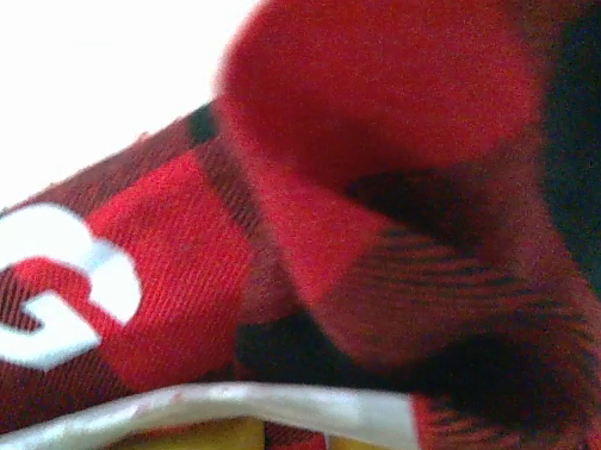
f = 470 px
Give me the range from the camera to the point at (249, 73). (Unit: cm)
6.4
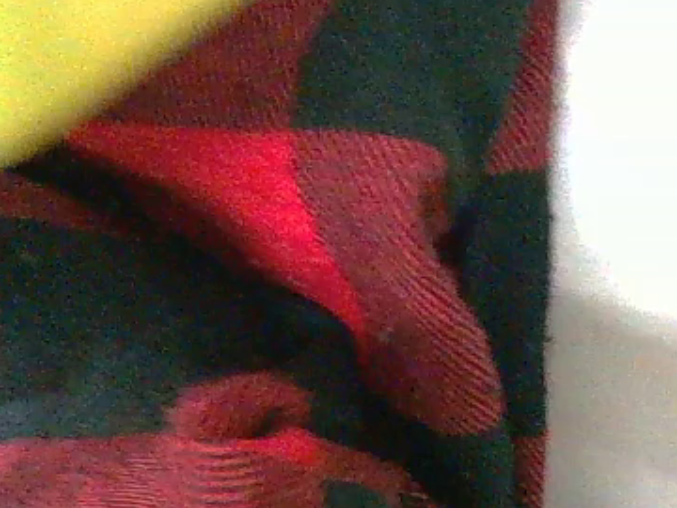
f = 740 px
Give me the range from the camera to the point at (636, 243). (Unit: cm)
9.8
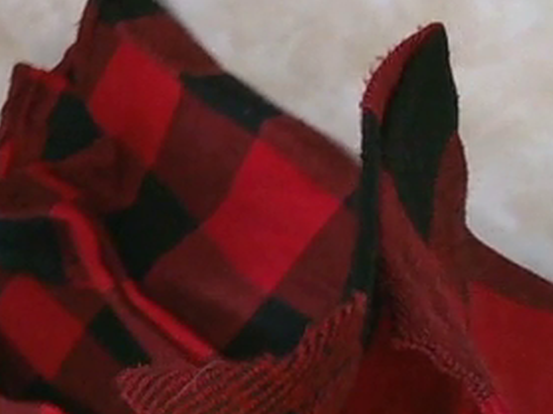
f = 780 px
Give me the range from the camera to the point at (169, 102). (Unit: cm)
29.2
